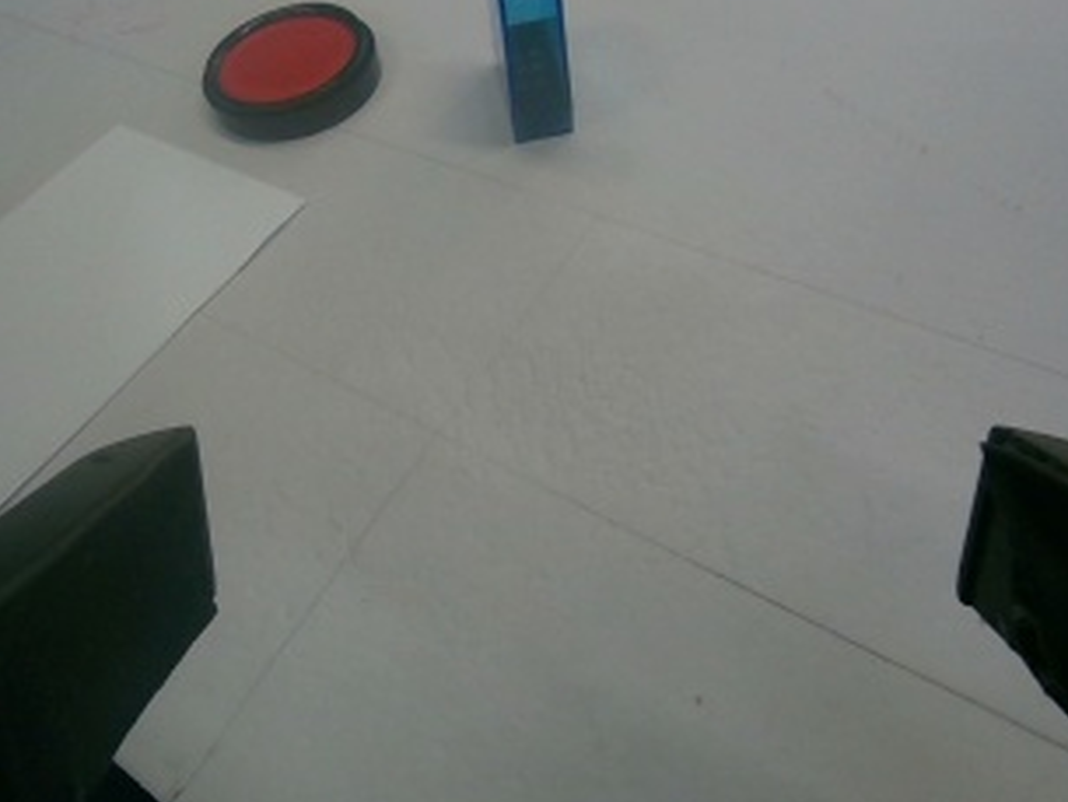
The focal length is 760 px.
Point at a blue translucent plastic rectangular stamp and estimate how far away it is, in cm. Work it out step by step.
Location: (537, 82)
Edge pixels: (507, 64), (566, 58)
Span in the image = √((566 − 507)² + (64 − 58)²) = 59 px
Physical span ≈ 1.9 cm
Distance from the camera = focal length × physical span ÷ span in the image = 760 × 1.9 ÷ 59 = 24.5 cm
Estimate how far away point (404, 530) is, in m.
0.197
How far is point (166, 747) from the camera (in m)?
0.177
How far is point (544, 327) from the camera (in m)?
0.226
